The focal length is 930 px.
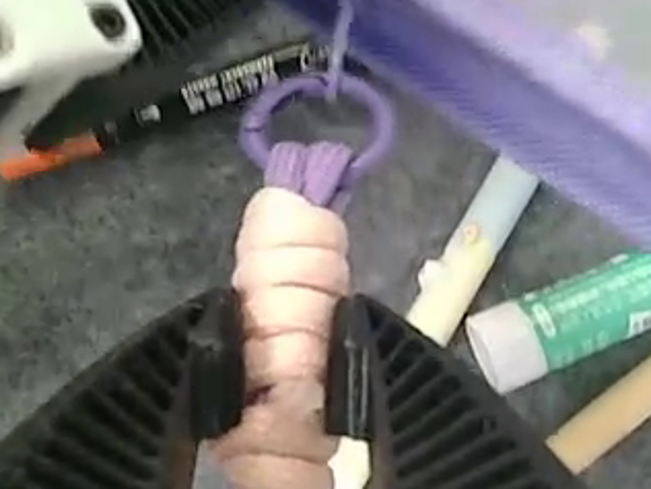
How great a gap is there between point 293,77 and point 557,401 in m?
0.11

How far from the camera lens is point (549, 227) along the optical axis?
0.24 metres

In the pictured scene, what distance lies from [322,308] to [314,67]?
11.3cm

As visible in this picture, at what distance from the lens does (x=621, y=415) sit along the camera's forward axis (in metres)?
0.23

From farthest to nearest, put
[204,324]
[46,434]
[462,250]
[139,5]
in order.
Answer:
1. [462,250]
2. [139,5]
3. [204,324]
4. [46,434]

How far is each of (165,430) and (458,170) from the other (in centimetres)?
15.1

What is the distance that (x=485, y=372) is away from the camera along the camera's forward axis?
0.779 feet

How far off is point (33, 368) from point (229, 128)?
0.253 feet

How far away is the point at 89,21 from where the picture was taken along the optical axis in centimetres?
13.4

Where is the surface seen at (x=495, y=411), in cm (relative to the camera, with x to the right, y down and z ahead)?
(2.0, 1.9, 10.9)

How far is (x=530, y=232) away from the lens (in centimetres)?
24.3

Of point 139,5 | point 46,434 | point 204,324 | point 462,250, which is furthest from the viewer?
point 462,250

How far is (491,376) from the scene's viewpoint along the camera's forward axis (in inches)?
9.04

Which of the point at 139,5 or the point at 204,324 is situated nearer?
the point at 204,324

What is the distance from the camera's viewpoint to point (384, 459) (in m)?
0.10

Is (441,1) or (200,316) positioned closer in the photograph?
(200,316)

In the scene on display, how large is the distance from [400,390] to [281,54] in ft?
0.47

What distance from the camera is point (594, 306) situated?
22.4cm

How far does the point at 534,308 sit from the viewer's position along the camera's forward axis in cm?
22.7

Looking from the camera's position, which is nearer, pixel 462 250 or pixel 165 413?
pixel 165 413

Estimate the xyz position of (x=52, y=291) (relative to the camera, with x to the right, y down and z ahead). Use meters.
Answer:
(-0.069, 0.012, 0.238)

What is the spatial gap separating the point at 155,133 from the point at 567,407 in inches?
5.01

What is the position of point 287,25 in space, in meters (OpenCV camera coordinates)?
(-0.010, -0.058, 0.242)
